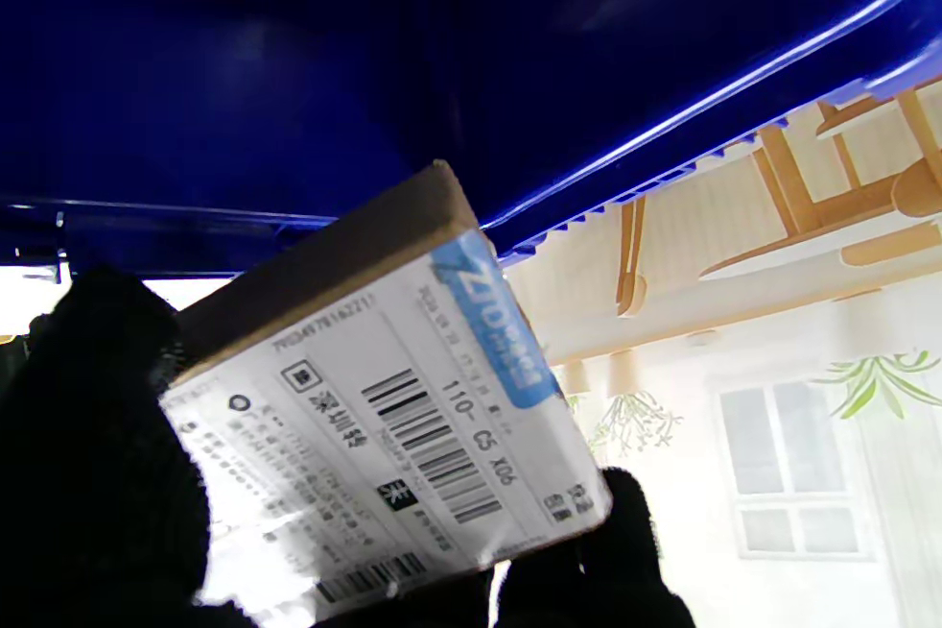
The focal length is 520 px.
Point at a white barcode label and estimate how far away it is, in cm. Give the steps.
Pixel: (397, 397)
Endpoints: (414, 463), (455, 433)
Size in the image = sqrt((455 - 414)^2 + (463 - 433)^2) = 51 px
Real size ≈ 1.0 cm
Depth = focal length * real size / size in the image = 520 * 1.0 / 51 = 10.2 cm
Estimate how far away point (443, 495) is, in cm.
10.8
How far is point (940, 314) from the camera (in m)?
0.403
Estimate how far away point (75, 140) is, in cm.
15.9
